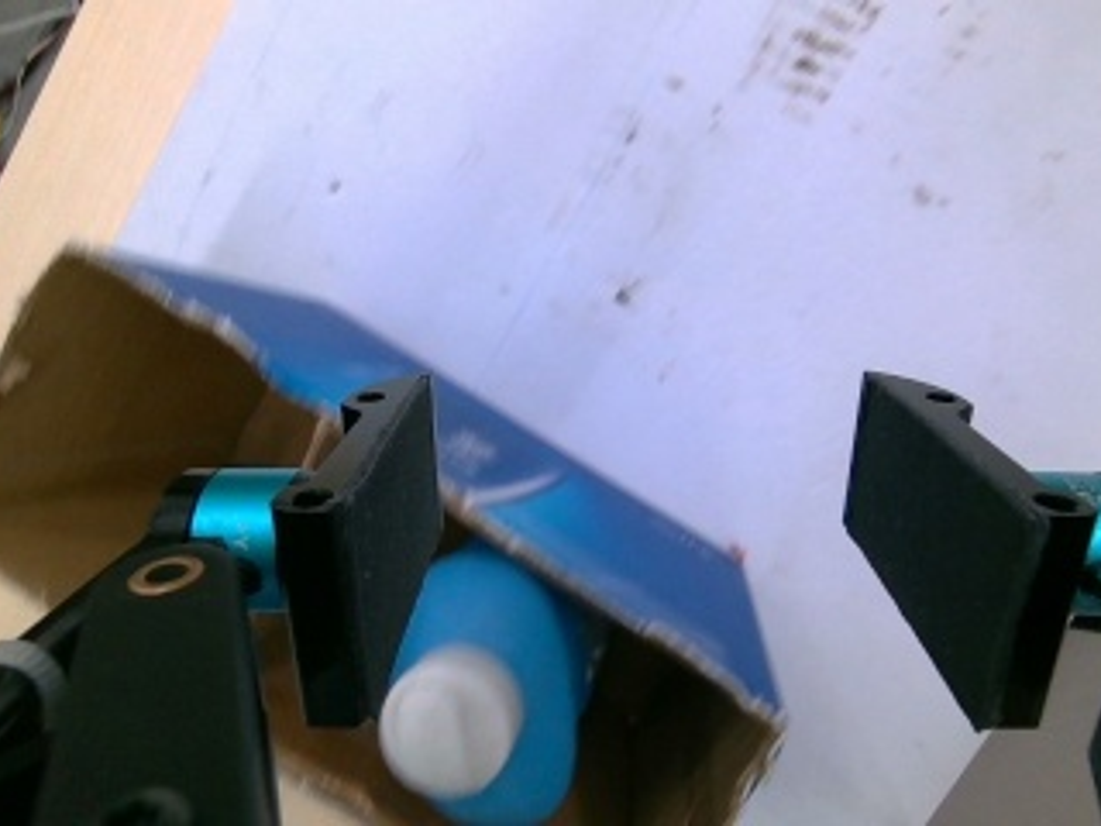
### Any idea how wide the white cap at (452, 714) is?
1.5 inches.

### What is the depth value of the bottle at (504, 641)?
7.7 inches.

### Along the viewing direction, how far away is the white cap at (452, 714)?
7.1 inches.

